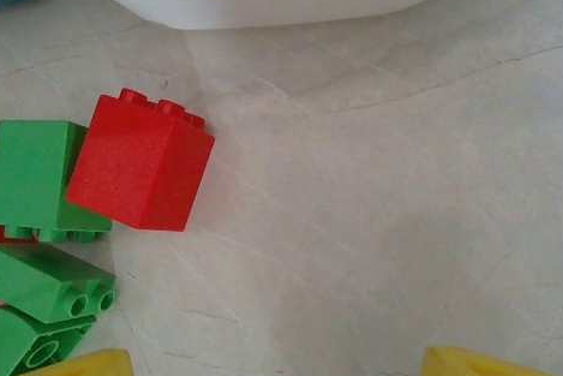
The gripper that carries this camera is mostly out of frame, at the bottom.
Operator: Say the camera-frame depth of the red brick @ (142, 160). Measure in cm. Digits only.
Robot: 15.2
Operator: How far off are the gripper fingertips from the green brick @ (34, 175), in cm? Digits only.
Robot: 11.8
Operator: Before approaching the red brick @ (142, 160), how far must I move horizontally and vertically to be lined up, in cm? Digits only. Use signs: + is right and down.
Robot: [-4.2, -1.5]
